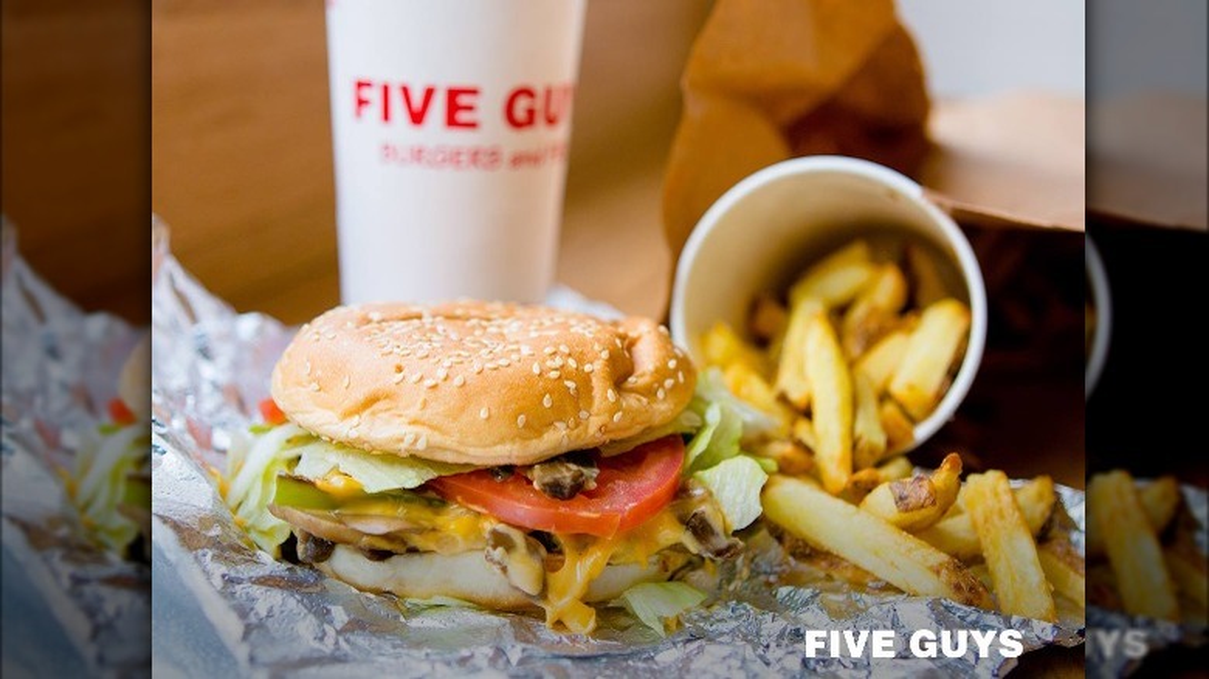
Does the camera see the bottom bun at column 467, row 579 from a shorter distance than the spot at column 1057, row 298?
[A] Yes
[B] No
A
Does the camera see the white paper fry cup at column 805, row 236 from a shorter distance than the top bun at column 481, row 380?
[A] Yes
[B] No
B
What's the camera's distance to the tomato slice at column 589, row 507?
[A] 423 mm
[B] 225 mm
A
